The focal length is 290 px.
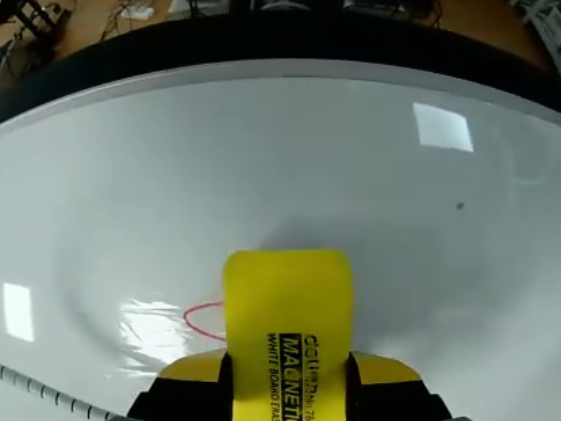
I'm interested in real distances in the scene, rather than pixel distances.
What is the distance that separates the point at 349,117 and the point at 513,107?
15.0cm

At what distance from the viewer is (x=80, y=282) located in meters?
0.143

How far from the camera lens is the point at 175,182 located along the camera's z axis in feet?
0.505

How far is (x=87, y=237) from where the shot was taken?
149mm

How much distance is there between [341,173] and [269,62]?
0.287ft

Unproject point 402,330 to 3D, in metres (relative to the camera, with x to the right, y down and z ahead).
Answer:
(0.067, 0.065, 0.136)

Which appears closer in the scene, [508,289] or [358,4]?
[508,289]

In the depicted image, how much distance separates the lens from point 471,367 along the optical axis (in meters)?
0.129

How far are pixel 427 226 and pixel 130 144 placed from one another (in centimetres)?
18.6

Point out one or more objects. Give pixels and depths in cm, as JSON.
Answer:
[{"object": "yellow eraser", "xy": [287, 333], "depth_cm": 9.3}]

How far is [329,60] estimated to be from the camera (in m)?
0.168

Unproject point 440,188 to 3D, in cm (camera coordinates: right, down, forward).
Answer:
(9.5, -1.4, 15.1)

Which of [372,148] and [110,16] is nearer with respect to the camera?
[372,148]

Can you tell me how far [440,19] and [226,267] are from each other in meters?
1.511

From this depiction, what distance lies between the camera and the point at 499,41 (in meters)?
1.017

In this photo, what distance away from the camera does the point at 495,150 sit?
156 millimetres

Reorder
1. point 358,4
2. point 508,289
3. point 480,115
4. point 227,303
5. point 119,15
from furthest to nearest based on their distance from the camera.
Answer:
point 119,15 > point 358,4 > point 480,115 > point 508,289 > point 227,303

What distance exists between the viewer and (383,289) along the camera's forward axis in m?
0.141
